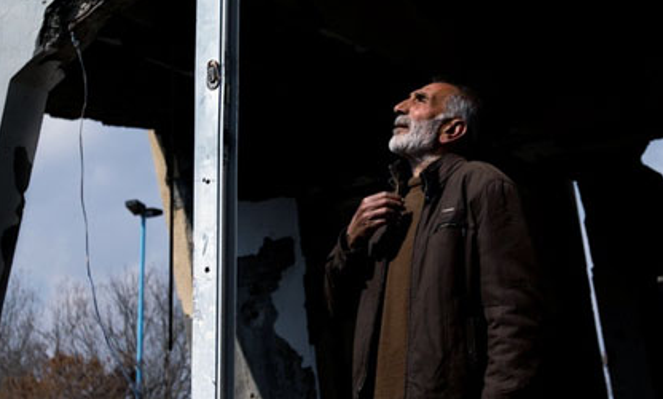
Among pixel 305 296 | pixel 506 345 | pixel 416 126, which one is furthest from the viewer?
pixel 305 296

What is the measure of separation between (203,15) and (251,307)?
276cm

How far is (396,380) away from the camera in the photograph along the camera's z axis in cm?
347

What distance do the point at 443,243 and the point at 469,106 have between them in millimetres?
678

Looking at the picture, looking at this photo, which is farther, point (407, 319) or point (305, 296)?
point (305, 296)

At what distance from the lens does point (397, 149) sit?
391 centimetres

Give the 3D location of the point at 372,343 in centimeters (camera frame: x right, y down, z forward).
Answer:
(13, 45, 364)

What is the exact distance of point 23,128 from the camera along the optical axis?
4.28 metres

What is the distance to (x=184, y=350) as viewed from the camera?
2092 cm

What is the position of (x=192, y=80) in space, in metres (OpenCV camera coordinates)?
(-0.73, -0.63, 6.25)

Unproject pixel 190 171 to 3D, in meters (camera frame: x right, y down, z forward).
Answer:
(-0.77, -0.15, 6.55)

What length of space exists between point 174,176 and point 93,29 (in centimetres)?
241

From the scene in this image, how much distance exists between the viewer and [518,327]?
128 inches

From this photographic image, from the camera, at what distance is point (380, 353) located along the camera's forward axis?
3.60m

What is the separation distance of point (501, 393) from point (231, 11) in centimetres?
158

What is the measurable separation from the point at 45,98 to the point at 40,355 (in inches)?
850

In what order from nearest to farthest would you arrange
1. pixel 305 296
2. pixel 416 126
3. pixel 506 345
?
pixel 506 345, pixel 416 126, pixel 305 296

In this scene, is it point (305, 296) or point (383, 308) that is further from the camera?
point (305, 296)

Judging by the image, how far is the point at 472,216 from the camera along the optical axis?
11.4 ft

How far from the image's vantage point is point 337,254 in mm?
3826

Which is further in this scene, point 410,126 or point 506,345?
point 410,126

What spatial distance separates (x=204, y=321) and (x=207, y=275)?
14cm

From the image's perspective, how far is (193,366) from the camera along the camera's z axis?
11.9ft
